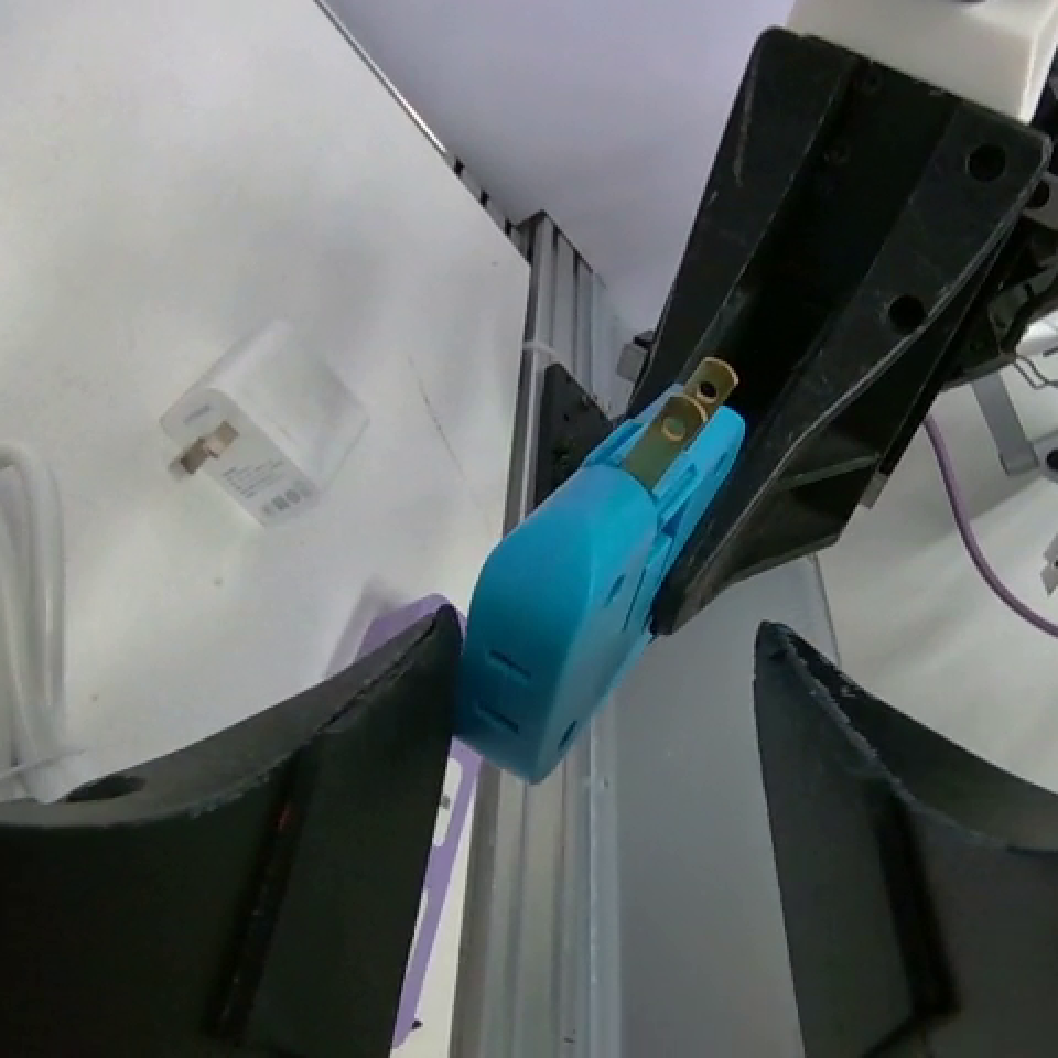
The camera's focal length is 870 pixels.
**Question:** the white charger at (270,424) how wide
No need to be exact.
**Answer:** approximately 55 mm

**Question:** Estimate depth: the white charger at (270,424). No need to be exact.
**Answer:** approximately 297 mm

